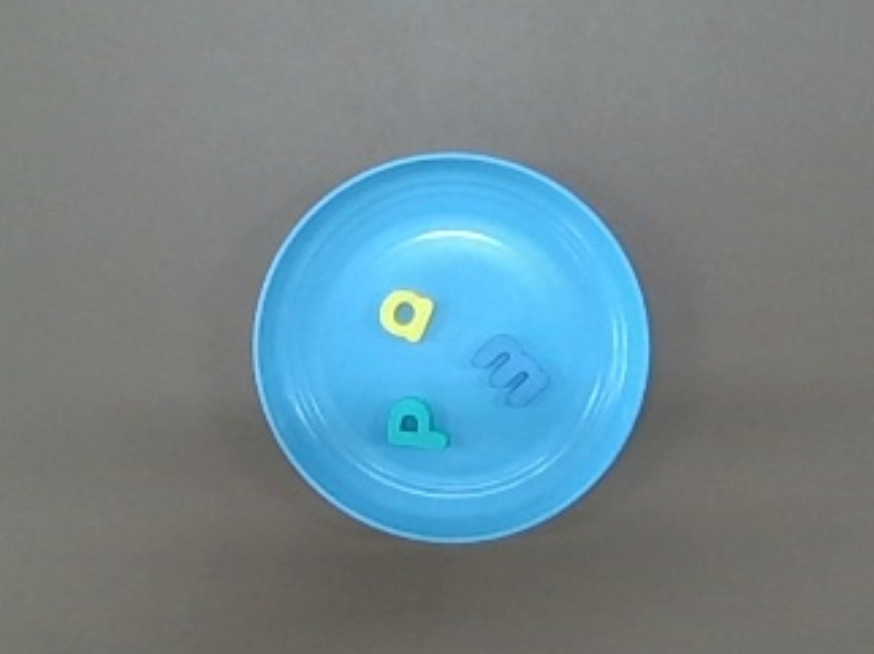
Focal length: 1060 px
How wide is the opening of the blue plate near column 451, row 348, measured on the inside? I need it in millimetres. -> 186
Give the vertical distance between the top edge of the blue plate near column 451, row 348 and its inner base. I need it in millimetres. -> 18
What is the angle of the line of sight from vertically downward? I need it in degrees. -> 8
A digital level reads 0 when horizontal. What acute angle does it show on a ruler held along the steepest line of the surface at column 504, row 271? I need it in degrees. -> 2
